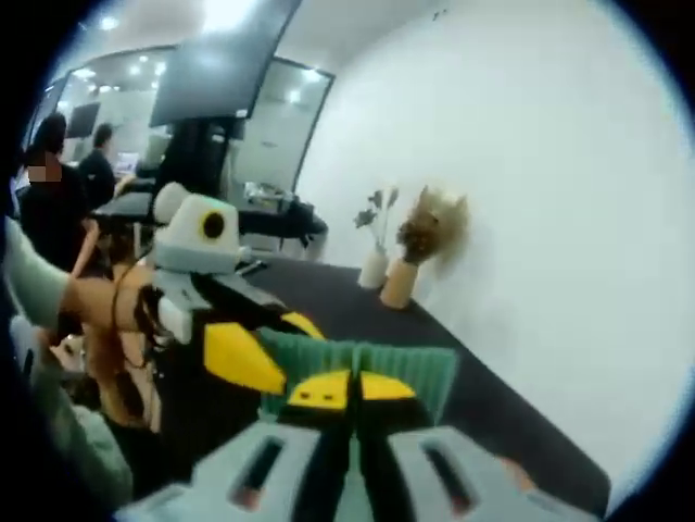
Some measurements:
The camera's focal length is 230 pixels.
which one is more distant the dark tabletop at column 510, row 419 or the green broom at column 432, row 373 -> The dark tabletop.
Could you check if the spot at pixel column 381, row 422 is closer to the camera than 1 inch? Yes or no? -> No.
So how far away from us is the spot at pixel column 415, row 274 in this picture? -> Approx. 24.5 inches.
